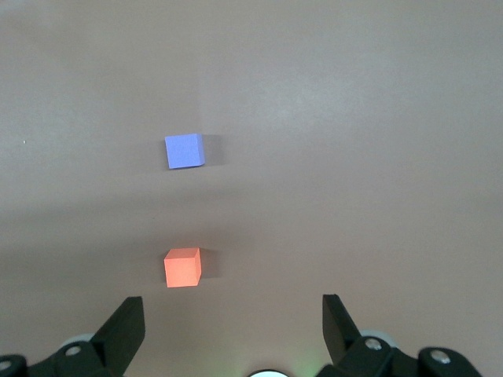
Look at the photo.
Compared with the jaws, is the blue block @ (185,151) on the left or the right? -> In the photo, the blue block @ (185,151) is found to the left of the gripper.
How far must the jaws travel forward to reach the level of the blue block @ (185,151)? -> In the pointing direction, the distance still to close between the jaws and the blue block @ (185,151) is 41.9 centimetres.
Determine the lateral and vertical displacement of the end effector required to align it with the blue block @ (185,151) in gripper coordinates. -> The sideways and vertical offset from the gripper's axis to the blue block @ (185,151) is 11.2 centimetres left and 8.4 centimetres up.
